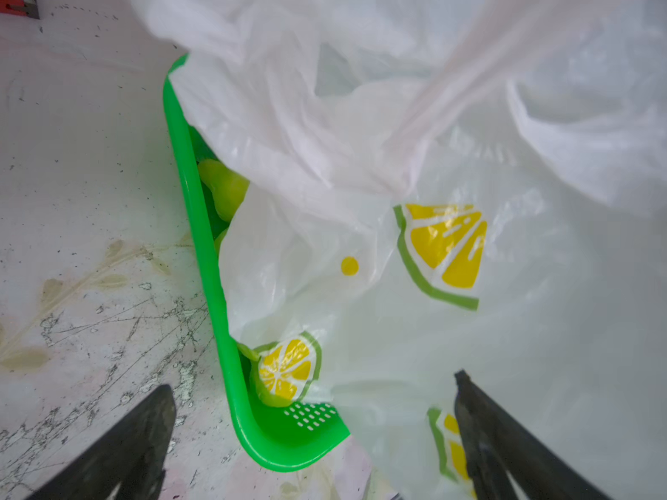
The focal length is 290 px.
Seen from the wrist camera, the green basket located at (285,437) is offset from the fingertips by 3 centimetres to the left.
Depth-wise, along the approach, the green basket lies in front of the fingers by 9 centimetres.
